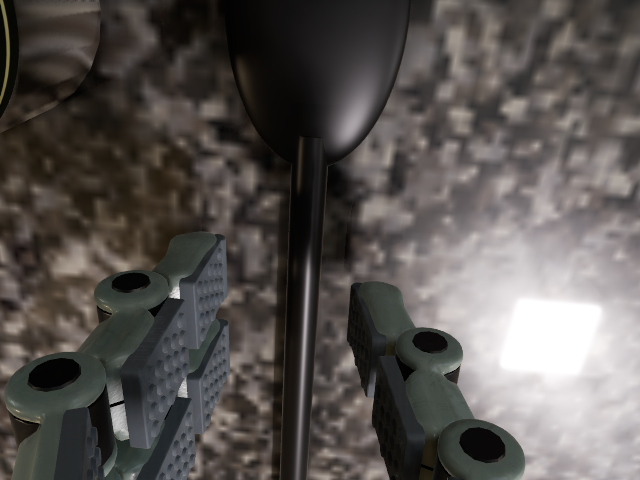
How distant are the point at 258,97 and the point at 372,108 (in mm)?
29

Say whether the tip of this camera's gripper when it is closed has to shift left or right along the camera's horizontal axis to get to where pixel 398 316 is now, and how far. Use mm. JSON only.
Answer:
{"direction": "right", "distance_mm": 28}

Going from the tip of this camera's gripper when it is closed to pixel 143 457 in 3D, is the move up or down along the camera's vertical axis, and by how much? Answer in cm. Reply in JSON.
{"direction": "down", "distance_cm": 2.0}

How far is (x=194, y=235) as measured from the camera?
13.6 cm

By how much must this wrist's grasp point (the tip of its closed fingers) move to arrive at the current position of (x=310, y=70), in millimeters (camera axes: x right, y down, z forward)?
(6, -63, -11)

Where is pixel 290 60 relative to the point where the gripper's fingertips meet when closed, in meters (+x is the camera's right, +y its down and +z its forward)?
(0.001, -0.066, -0.012)

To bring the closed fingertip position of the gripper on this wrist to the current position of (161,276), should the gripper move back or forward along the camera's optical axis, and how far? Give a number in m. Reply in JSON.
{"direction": "back", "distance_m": 0.025}

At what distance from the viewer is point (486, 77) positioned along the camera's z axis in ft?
0.47

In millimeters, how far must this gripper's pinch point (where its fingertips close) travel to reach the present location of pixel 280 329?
35

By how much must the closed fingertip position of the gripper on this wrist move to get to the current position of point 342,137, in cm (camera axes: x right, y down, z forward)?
(1.4, -4.9, -0.2)

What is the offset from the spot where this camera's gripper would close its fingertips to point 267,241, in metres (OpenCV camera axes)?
(-0.007, -0.022, 0.021)

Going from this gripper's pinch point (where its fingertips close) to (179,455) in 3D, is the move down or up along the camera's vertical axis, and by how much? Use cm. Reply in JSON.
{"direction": "down", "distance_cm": 2.4}

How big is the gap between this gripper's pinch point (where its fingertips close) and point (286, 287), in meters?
0.03

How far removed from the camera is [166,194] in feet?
0.52

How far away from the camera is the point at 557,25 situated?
137 mm

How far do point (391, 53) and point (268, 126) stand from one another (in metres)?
0.04

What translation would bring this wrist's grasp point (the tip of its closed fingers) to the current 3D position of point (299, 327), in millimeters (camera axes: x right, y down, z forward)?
(2, 4, 22)

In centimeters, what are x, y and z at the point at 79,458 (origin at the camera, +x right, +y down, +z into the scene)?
(-3.3, 3.0, 7.4)

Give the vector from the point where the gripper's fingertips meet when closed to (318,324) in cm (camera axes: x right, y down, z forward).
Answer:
(0.8, 0.5, 3.3)

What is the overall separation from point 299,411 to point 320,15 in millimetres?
121
